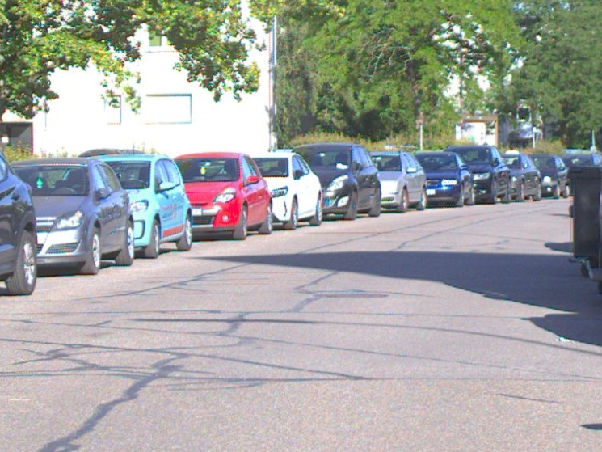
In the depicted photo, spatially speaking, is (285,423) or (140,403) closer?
(285,423)

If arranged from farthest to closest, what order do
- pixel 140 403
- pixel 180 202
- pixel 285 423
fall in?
pixel 180 202
pixel 140 403
pixel 285 423

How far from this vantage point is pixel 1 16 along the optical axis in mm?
59715

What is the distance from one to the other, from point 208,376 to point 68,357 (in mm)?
1700

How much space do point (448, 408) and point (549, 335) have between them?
6.02m

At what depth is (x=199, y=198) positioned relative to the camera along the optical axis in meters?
40.7

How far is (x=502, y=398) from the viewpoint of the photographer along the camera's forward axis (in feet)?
54.8

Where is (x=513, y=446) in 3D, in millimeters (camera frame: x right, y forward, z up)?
(1073, 14015, -1104)

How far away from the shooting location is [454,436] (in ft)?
47.5

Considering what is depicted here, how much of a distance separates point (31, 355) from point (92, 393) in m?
3.22

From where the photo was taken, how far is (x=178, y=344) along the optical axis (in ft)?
67.5

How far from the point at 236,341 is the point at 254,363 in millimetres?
1968

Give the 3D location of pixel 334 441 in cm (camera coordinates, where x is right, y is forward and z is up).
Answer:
(17, 1408, -109)

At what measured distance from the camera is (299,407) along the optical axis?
52.0 ft

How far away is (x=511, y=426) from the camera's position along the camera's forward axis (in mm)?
15018

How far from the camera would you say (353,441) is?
14.1 m

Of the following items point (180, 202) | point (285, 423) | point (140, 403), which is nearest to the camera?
point (285, 423)

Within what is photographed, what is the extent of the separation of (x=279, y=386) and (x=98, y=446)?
145 inches

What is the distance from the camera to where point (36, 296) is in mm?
27866

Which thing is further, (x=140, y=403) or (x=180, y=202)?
(x=180, y=202)

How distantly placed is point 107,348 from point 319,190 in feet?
103

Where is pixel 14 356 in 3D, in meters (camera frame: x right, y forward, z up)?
(-2.04, 19.71, -0.93)
